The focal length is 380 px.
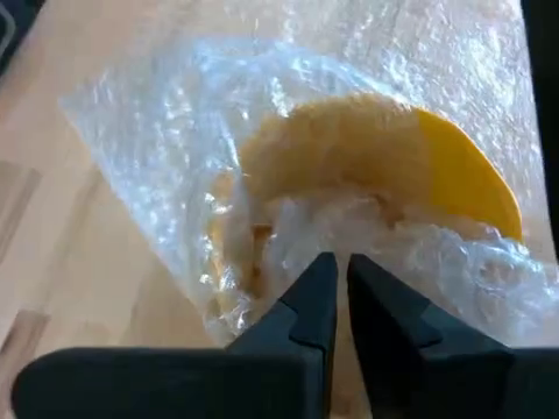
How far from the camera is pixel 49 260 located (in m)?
0.152

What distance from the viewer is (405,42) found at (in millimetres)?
195

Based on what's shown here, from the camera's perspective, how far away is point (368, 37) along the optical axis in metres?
0.194

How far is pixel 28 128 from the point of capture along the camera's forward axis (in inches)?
6.40

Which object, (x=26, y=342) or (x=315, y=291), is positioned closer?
(x=315, y=291)

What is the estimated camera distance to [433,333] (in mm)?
60

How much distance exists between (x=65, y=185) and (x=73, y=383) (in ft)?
0.461

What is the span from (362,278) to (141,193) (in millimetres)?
107

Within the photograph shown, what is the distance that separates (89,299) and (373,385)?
117 millimetres

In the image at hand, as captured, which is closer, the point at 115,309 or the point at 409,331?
the point at 409,331

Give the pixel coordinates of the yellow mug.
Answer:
(375, 163)

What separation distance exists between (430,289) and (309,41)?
0.453 feet

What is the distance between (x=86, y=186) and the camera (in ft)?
0.523

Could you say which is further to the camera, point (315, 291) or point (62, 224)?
point (62, 224)

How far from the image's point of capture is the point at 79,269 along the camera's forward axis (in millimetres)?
152

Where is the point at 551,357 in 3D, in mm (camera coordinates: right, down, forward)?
(26, 14, 33)

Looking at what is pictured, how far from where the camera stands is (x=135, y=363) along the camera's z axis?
36mm

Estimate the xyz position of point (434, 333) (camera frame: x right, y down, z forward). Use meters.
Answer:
(0.026, 0.020, 0.060)
